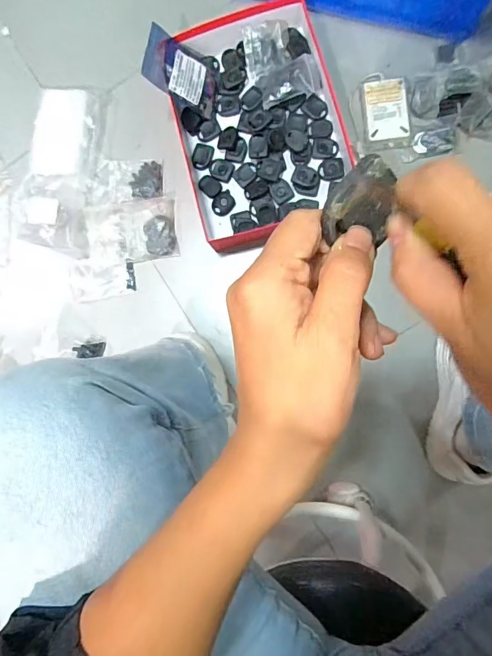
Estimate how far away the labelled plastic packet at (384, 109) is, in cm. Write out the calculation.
Edge pixels: (380, 74), (380, 150)
True size ≈ 11.5 cm
Size in pixels = 150 - 74 = 76 px
Focal length ≈ 420 px
Depth = focal length * true size / size in pixels = 420 * 11.5 / 76 = 63.6 cm
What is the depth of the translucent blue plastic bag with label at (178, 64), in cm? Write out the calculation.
Edge pixels: (147, 42), (214, 108)
True size ≈ 14.4 cm
Size in pixels = sqrt((214 - 147)^2 + (108 - 42)^2) = 94 px
Depth = focal length * true size / size in pixels = 420 * 14.4 / 94 = 64.3 cm
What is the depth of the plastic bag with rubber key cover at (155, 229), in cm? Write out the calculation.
Edge pixels: (152, 199), (152, 260)
True size ≈ 9.7 cm
Size in pixels = 260 - 199 = 61 px
Depth = focal length * true size / size in pixels = 420 * 9.7 / 61 = 66.8 cm
